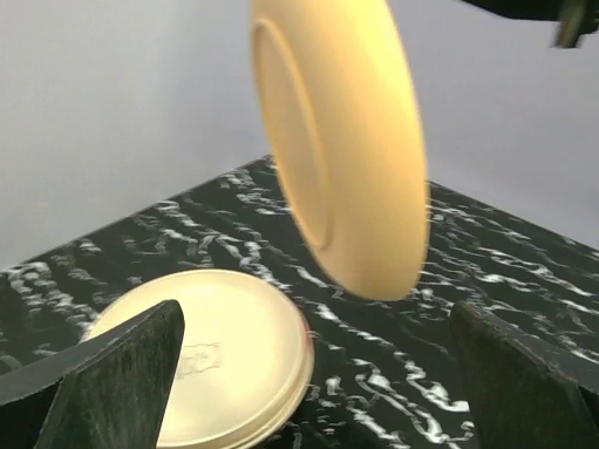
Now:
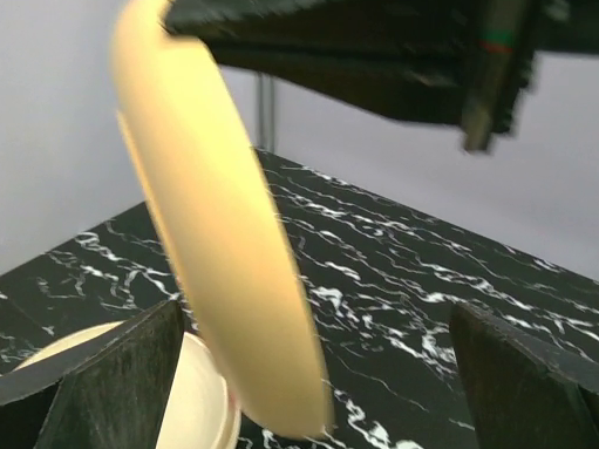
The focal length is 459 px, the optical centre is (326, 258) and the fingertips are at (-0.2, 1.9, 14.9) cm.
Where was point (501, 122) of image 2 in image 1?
[591, 20]
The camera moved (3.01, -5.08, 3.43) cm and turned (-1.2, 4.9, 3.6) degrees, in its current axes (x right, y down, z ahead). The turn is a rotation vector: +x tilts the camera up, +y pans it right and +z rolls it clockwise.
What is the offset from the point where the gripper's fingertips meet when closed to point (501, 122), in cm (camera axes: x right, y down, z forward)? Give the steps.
Match in image 1: (591, 20)
Lens distortion: small
Without the rotation = (591, 20) rotated by (1.2, -4.9, -3.6) degrees = (529, 4)
Shift in y = 4 - 122 = -118 px
Pixels from centre = 4 - 258 = -254 px
Depth = (focal length · move down - pixels from centre · move ahead) / shift = (459 · (-5.08) - (-254) · 3.43) / (-118) = (-2331.72 - (-871.22)) / (-118) = -1460.5 / (-118) = 12.4 cm
Right of the camera = (x - centre x) · depth / focal length = (501 - 326) · 12.4 / 459 = 4.7 cm
Down from the camera = (y - centre y) · depth / focal length = (122 - 258) · 12.4 / 459 = -3.7 cm
From the fingertips = (right, down, depth) - fingertips = (4.7, -3.7, 12.4) - (-0.2, 1.9, 14.9) = (4.9, -5.6, -2.5) cm
Would the fingertips close on that exact spot? no
